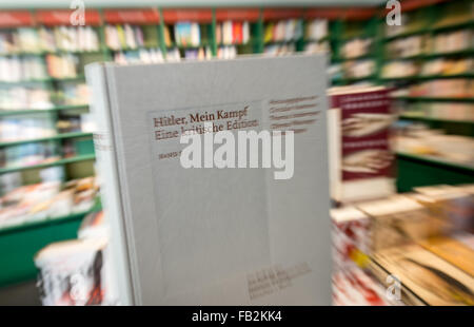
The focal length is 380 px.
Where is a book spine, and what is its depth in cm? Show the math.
Position in the image: (109, 179)
Edge pixels: (94, 63), (125, 304)
Size in the image = √((125 − 94)² + (304 − 63)²) = 243 px
True size ≈ 22.5 cm
Distance from the camera = focal length × true size ÷ size in the image = 380 × 22.5 ÷ 243 = 35.2 cm
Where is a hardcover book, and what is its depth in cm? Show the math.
Position in the image: (215, 198)
Edge pixels: (169, 63), (265, 304)
Size in the image = √((265 − 169)² + (304 − 63)²) = 259 px
True size ≈ 26.1 cm
Distance from the camera = focal length × true size ÷ size in the image = 380 × 26.1 ÷ 259 = 38.3 cm
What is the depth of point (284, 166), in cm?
40.8
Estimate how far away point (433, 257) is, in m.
0.518
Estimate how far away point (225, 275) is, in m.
0.403
